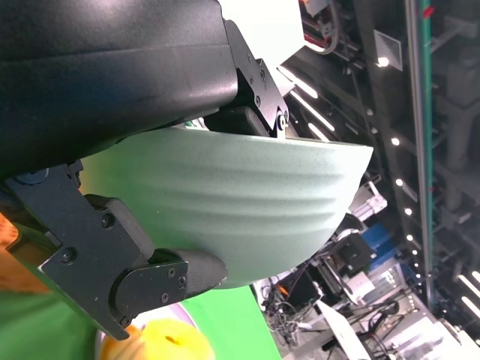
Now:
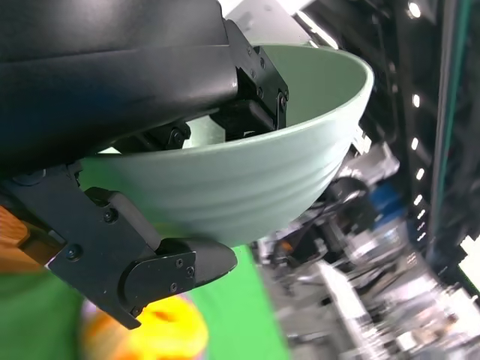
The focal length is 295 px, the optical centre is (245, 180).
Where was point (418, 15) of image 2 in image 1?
[385, 64]
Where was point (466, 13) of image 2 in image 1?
[428, 63]
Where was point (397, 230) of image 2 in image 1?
[392, 271]
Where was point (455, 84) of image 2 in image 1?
[429, 125]
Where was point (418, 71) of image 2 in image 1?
[393, 115]
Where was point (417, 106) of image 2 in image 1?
[397, 146]
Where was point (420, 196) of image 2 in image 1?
[410, 235]
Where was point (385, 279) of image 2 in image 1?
[387, 322]
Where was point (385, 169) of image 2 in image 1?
[374, 207]
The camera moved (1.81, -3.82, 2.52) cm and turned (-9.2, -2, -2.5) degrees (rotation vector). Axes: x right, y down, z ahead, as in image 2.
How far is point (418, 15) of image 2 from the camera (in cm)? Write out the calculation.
Match in image 1: (385, 64)
Lens distortion: small
Corrected for the turn = (385, 64) rotated by (9.2, 2, 2.5) degrees = (416, 10)
Parallax in y = 10 - 15 = -5 px, too small to triangulate
Depth: about 370.9 cm
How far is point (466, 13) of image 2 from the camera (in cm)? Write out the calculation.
Match in image 1: (428, 63)
Lens distortion: small
Corrected for the turn = (428, 63) rotated by (9.2, 2, 2.5) degrees = (465, 10)
Parallax in y = 10 - 13 = -3 px, too small to triangulate
Depth: about 309.0 cm
